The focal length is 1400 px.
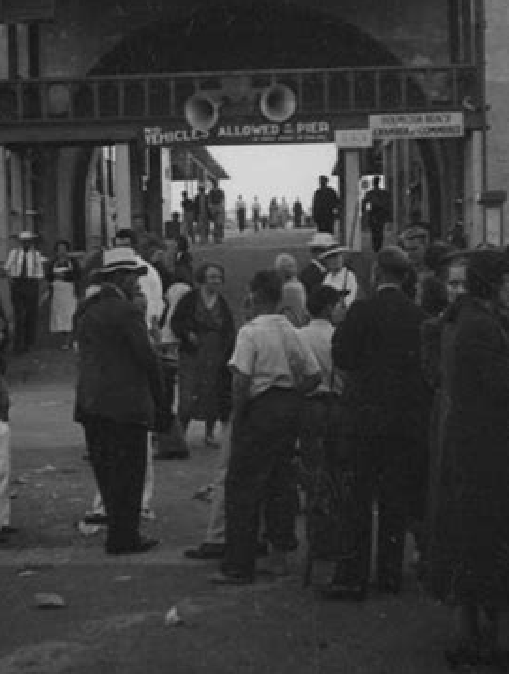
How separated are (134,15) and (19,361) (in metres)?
9.13

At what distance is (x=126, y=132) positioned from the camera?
24.1 m

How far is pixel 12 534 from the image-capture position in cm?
930

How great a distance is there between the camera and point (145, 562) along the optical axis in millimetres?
8435

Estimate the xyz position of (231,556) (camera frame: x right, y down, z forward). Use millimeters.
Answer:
(-125, 1226, 7877)

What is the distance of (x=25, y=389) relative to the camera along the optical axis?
17.9 meters

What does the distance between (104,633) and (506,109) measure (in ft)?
64.9

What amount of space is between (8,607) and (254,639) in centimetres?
150

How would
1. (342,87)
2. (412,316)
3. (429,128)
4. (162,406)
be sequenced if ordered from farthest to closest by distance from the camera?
(342,87) → (429,128) → (162,406) → (412,316)

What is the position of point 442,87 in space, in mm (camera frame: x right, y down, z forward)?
(3392, -4508, 24971)

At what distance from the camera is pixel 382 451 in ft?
24.4

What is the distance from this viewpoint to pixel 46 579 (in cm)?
807

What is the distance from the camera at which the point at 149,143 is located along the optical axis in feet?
78.2

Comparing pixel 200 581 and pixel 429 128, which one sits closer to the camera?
pixel 200 581

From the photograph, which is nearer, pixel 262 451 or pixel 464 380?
pixel 464 380

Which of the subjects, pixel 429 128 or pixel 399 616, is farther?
pixel 429 128

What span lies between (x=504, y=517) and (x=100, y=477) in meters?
3.36

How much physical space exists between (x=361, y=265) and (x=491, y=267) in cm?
1624

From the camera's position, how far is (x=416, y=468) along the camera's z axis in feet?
24.5

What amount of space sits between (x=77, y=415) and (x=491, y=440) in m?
3.33

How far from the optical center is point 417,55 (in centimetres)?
2615

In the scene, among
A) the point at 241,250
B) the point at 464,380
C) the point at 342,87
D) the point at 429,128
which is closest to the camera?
the point at 464,380

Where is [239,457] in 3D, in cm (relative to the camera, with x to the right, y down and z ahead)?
(-8, 68, 794)
